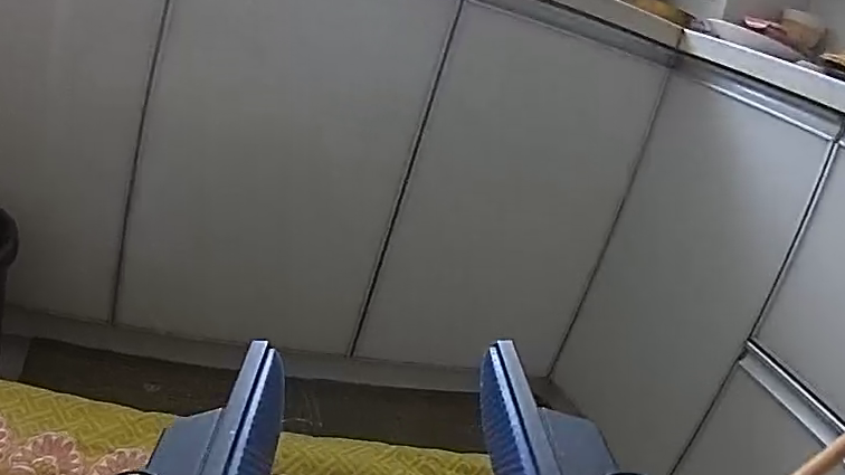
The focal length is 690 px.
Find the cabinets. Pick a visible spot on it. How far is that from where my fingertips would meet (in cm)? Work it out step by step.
Where the fingertips would meet: pixel (388, 373), depth ≈ 13.1 cm
Cabinets: pixel (278, 157), depth ≈ 100.0 cm
Ahead = object depth - fingertip depth = 100.0 - 13.1 = 86.9 cm
Right of the fingertips ≈ -16.1 cm
Down from the fingertips ≈ -8.8 cm
Distance = √(ahead² + right² + down²) = √(86.9² + (-16.1)² + (-8.8)²) = 88.8 cm
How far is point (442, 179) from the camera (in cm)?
108.1
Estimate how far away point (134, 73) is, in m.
0.899
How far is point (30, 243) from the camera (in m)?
0.946
